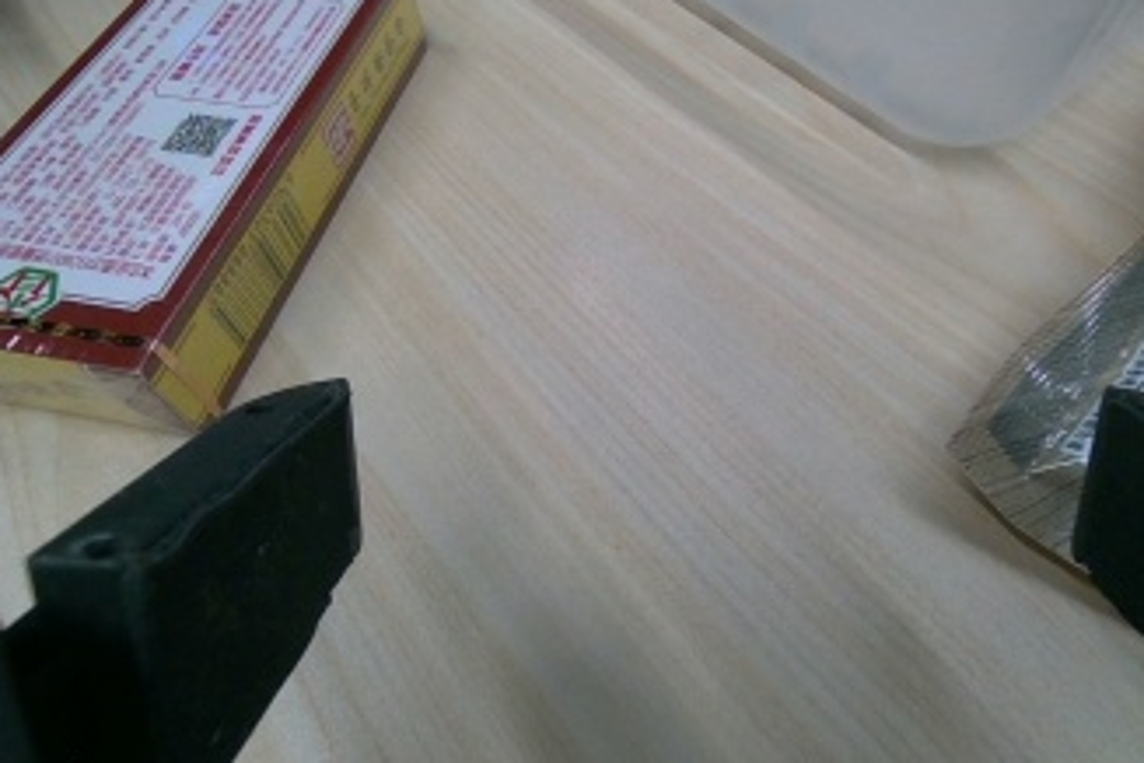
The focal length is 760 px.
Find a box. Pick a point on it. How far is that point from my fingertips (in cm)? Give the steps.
Where the fingertips would meet: at (699, 394), depth ≈ 11.2 cm
Box: at (103, 264), depth ≈ 13.4 cm
Ahead = object depth − fingertip depth = 13.4 − 11.2 = 2.2 cm
Right of the fingertips ≈ -10.4 cm
Down from the fingertips ≈ -2.2 cm
Straight-line distance = √(ahead² + right² + down²) = √(2.2² + (-10.4)² + (-2.2)²) = 10.9 cm
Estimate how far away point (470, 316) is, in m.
0.157
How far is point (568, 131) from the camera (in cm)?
18.7
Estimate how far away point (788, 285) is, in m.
0.160
